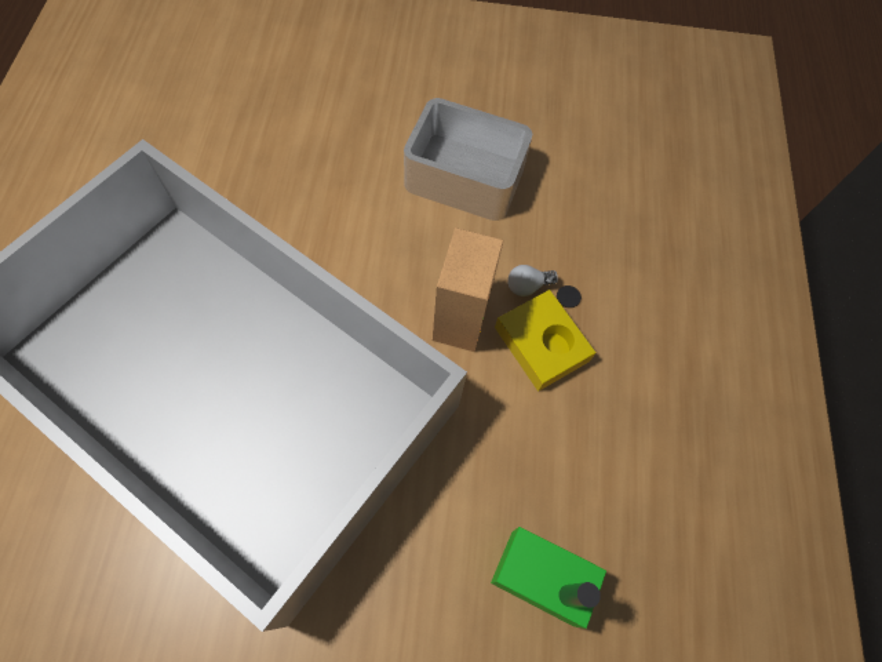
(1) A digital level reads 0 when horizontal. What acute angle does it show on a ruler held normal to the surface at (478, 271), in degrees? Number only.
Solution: 90
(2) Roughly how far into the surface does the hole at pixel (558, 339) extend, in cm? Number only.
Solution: 1.8
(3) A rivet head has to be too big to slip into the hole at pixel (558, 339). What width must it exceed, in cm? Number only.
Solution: 2.5
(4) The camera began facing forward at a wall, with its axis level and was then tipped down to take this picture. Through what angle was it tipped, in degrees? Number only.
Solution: 66
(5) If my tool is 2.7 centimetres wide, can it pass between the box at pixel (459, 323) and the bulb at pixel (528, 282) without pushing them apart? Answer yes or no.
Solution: no
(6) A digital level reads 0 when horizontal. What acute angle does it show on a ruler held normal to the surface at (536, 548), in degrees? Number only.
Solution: 90
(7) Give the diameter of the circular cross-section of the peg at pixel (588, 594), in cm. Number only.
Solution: 1.3
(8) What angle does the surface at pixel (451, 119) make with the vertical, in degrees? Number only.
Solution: 0
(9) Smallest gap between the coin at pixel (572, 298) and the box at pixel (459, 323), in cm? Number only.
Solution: 5.7
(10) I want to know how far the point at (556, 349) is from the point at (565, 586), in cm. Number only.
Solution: 18.2
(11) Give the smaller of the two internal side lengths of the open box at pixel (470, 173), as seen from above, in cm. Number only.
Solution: 6.1
